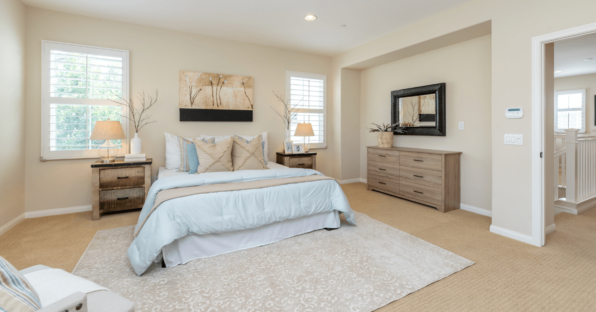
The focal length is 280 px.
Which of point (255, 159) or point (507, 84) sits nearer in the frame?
point (507, 84)

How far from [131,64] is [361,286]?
4.05m

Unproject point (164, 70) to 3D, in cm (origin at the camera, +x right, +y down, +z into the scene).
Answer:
(-198, -127, 414)

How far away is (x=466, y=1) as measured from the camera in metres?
3.22

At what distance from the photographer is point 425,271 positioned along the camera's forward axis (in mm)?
2168

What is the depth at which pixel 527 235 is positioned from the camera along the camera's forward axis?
2734mm

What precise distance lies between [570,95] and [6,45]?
35.6 ft

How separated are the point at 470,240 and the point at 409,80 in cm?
280

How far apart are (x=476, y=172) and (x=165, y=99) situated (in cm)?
452

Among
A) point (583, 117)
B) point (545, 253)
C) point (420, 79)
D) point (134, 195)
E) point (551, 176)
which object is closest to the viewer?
point (545, 253)

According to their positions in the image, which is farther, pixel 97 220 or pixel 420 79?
pixel 420 79

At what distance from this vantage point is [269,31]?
4215 millimetres

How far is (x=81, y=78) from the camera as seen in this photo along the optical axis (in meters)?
3.61

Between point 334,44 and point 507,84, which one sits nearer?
point 507,84

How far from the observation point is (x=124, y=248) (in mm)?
2605

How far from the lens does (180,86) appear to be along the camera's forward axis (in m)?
4.24

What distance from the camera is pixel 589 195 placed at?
4.03 meters

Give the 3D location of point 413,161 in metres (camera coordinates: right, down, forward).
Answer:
(1.70, 0.08, 4.10)

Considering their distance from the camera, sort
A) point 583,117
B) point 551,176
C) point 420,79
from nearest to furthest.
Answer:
point 551,176, point 420,79, point 583,117

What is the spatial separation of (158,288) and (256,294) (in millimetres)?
688

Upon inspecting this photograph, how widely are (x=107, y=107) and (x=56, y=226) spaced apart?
5.18ft

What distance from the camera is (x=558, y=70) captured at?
6.24m

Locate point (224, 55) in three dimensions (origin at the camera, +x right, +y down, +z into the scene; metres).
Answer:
(-1.20, -1.64, 4.57)
